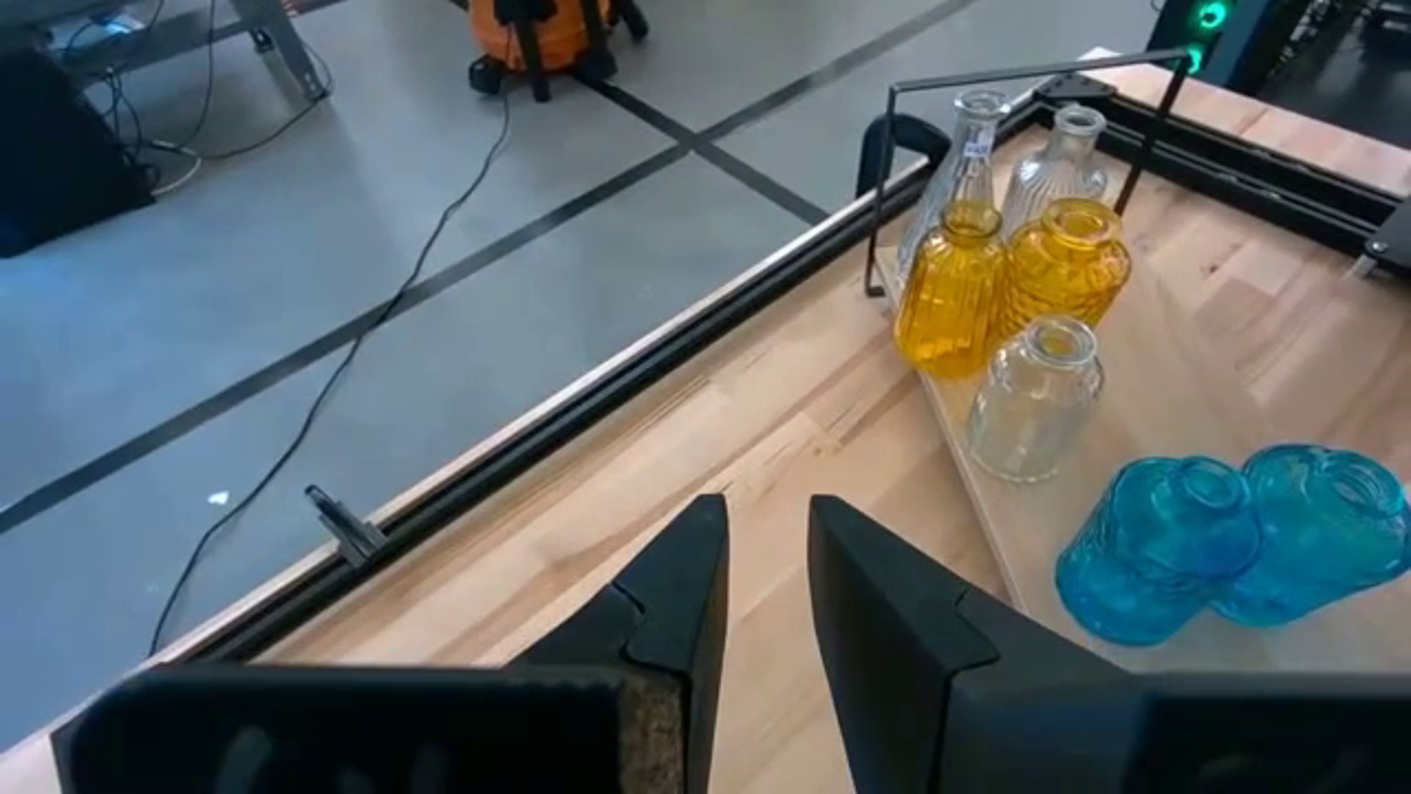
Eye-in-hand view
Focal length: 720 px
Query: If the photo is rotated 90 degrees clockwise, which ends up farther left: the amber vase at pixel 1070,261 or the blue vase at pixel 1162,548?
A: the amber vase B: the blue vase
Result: B
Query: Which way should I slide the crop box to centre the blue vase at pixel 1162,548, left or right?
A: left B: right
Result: B
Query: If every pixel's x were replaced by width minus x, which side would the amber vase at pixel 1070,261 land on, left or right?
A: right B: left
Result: B
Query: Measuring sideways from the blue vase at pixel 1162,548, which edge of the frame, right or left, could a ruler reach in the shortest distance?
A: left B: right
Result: B
